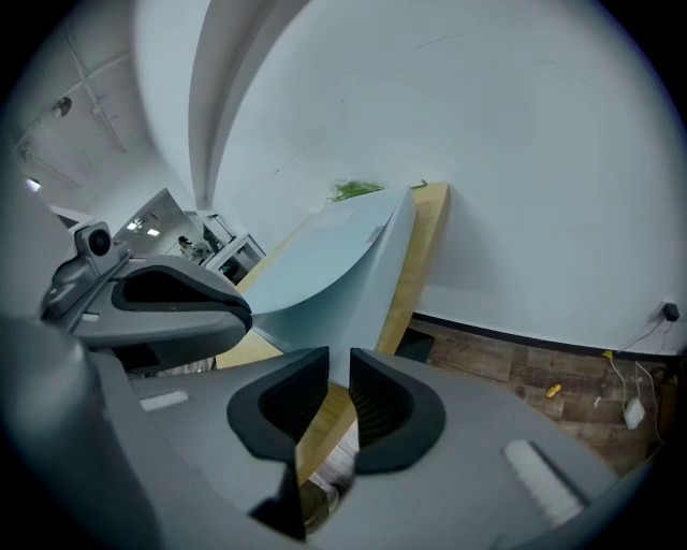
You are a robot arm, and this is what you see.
Prompt: The spot at pixel (x=320, y=188) and the spot at pixel (x=389, y=126): which of them is farther from the lens?
Response: The spot at pixel (x=320, y=188).

Prompt: What's the distance from my viewpoint to the spot at pixel (x=490, y=210)? Roughly is fine.
Response: 30 centimetres.

Prompt: When you look at this photo, can you tell me which of the two, the spot at pixel (x=308, y=213) or the spot at pixel (x=292, y=177), is positioned farther away from the camera that took it?
Response: The spot at pixel (x=308, y=213).

Prompt: How far off is the spot at pixel (x=365, y=211) from whoever took this picture? Roughly is fine.
Response: 22 centimetres.

Prompt: Depth estimate for the spot at pixel (x=417, y=281), please. Roughly is fine.
Response: 19 centimetres.

Prompt: What's the 3D distance the spot at pixel (x=389, y=126) to the spot at pixel (x=365, y=211)? Roughly is fine.
Response: 27 centimetres.

Prompt: How far apart are the spot at pixel (x=417, y=281) and the spot at pixel (x=490, y=210) in real space, point to point? Roughly is fine.
Response: 33 centimetres.

